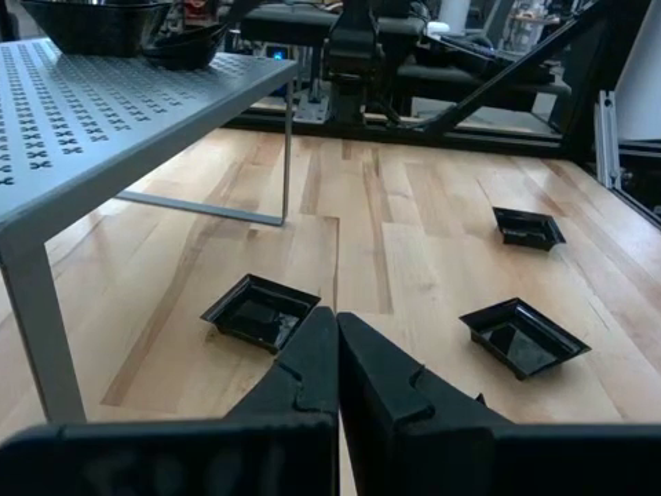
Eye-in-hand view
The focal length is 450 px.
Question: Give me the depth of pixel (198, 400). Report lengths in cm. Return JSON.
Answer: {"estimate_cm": 25.9}

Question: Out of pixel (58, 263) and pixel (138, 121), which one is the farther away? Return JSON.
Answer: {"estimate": "pixel (58, 263)"}

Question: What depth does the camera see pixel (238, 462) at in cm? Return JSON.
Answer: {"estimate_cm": 3.6}

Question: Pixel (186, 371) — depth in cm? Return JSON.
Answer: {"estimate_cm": 27.8}

